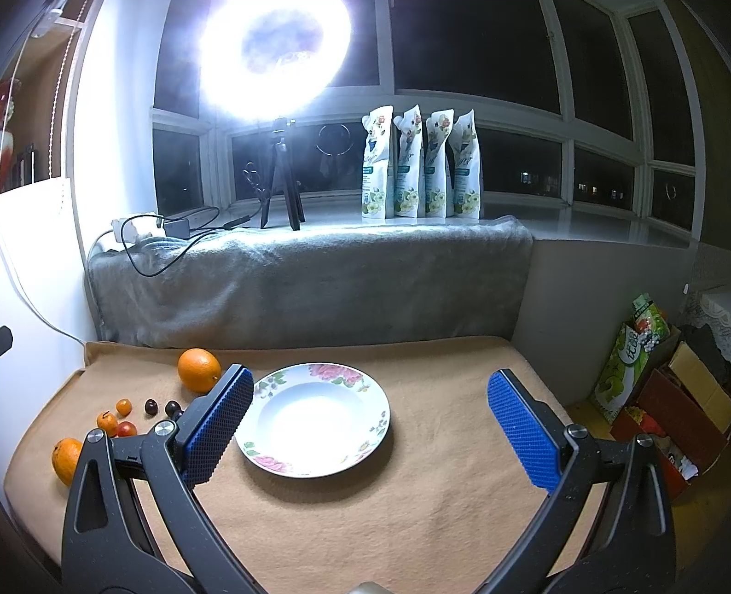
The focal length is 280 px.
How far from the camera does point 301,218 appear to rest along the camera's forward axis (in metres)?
0.522

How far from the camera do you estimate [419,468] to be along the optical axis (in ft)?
0.824

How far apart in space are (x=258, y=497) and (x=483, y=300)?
1.337 feet

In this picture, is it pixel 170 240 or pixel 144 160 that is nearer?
pixel 170 240

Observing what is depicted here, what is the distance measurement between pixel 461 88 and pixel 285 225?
994mm

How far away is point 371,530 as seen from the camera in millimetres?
189

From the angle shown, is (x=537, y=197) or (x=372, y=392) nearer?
(x=372, y=392)

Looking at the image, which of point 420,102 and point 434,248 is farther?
point 420,102

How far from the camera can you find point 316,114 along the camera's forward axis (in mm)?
936

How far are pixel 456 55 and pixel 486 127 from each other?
1.193 feet

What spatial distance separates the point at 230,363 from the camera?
415 mm

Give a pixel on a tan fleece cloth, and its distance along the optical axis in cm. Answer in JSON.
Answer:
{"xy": [412, 504], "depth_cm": 21.2}

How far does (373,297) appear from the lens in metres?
0.412

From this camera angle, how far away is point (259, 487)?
0.757 feet

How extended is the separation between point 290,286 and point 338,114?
889 mm

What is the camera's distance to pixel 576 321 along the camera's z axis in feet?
1.491

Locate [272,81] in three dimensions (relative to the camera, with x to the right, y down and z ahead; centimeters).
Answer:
(-16.4, -37.4, 37.0)

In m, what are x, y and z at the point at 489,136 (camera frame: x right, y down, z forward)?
(0.535, -0.688, 1.002)
